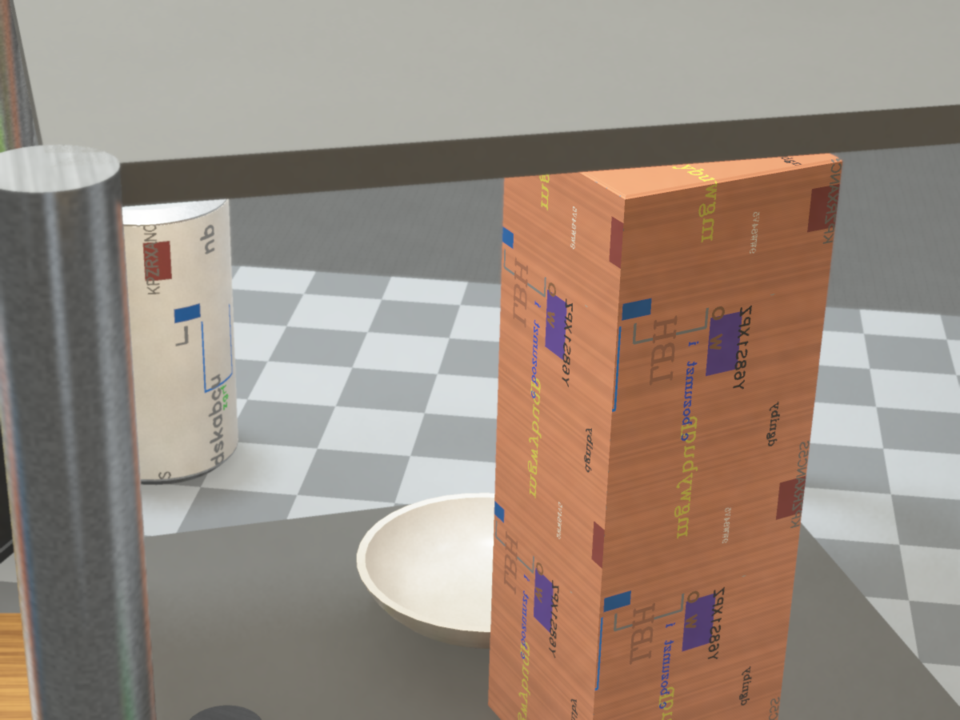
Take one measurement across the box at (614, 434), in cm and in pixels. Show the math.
True span ≈ 9.5 cm
Edges: (497, 431), (809, 441)
Apparent span = √((809 − 497)² + (441 − 431)²) = 312 px
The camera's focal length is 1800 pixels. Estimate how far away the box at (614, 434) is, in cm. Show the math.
Distance = focal length × true span ÷ apparent span = 1800 × 9.5 ÷ 312 = 54.8 cm
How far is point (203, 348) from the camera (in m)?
0.729
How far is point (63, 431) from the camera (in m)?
0.266
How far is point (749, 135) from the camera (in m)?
0.288
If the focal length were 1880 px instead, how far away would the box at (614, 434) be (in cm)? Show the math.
Distance = focal length × true span ÷ apparent span = 1880 × 9.5 ÷ 312 = 57.2 cm
